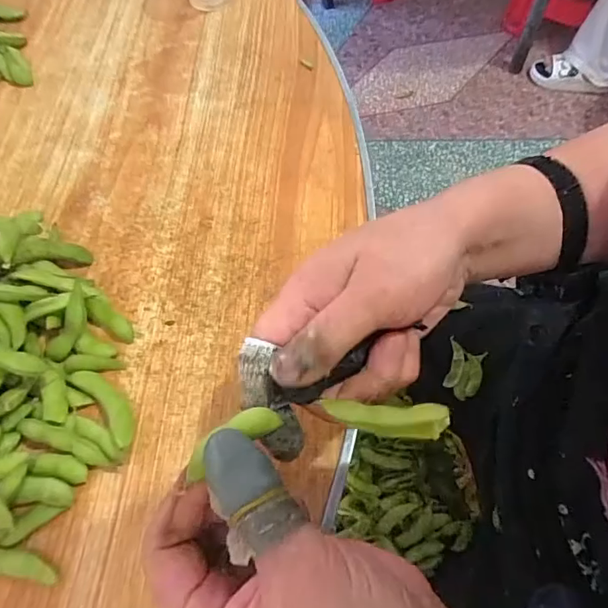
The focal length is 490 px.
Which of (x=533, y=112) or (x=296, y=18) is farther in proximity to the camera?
(x=533, y=112)

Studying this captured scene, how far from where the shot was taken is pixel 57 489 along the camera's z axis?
25.0 centimetres

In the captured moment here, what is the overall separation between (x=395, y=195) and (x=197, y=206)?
950 millimetres

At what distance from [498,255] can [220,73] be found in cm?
28.0

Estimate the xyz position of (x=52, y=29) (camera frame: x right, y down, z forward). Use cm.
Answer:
(-22.1, -24.4, 42.6)

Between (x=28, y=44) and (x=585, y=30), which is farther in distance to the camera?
(x=585, y=30)

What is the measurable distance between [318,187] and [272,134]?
0.204 feet

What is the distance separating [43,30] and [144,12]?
8.8 cm

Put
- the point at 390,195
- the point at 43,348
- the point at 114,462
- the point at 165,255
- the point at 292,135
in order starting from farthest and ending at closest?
the point at 390,195, the point at 292,135, the point at 165,255, the point at 43,348, the point at 114,462

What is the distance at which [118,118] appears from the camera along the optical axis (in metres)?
0.381

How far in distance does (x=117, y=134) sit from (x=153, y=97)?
44mm

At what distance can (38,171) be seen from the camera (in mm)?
361

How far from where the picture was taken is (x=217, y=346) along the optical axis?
0.969 feet

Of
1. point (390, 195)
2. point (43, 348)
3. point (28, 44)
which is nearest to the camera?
point (43, 348)

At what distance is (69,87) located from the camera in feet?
1.310

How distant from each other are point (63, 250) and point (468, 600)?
419mm

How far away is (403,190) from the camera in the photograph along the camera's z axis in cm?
122.2

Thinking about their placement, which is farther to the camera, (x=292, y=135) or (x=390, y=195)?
(x=390, y=195)

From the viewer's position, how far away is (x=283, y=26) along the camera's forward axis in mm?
428

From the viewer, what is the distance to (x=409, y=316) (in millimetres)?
211

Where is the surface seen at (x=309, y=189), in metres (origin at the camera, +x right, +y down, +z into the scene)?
(0.005, -0.082, 0.344)

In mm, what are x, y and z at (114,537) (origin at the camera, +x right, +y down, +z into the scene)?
(-96, 117, 252)

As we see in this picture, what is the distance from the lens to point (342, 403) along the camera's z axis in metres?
0.208
